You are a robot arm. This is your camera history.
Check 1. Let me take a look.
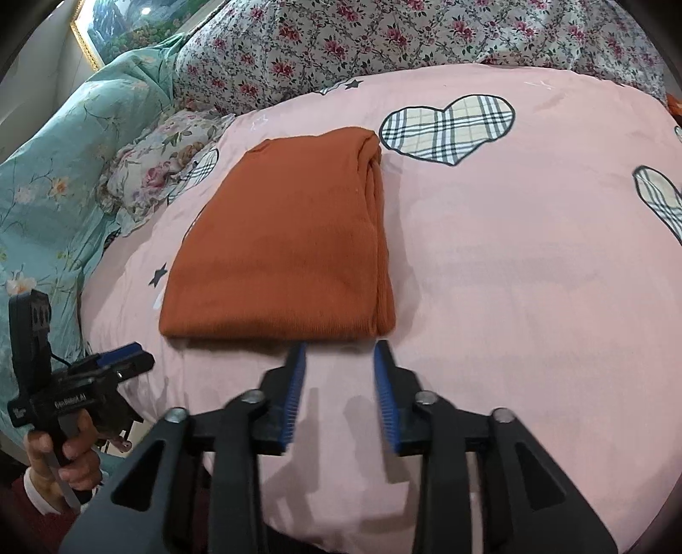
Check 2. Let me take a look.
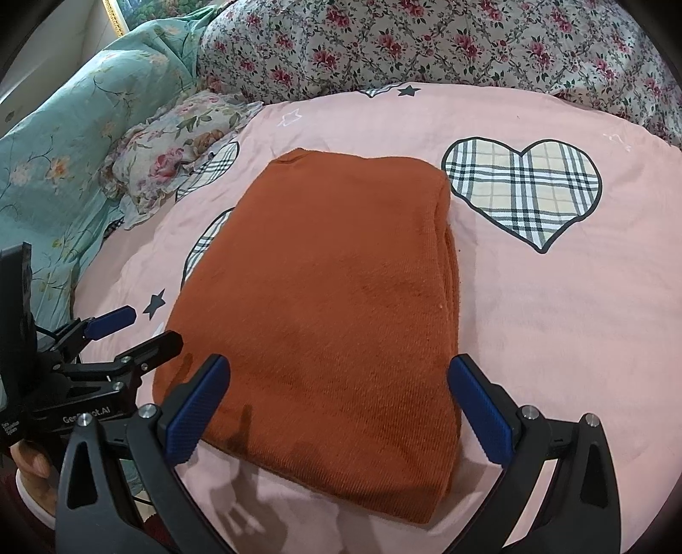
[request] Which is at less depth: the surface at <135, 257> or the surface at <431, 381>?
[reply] The surface at <431, 381>.
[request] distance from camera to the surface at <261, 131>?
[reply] 479 millimetres.
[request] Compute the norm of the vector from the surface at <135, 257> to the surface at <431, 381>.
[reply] 509 millimetres.
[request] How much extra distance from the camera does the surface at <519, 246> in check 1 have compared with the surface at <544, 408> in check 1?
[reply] 58 millimetres.
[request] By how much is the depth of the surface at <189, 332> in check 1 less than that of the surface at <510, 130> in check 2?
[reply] 53 millimetres.
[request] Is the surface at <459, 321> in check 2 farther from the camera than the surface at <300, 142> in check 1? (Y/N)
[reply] N.
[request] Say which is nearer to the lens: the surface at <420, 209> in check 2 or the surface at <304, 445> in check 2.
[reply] The surface at <304, 445> in check 2.
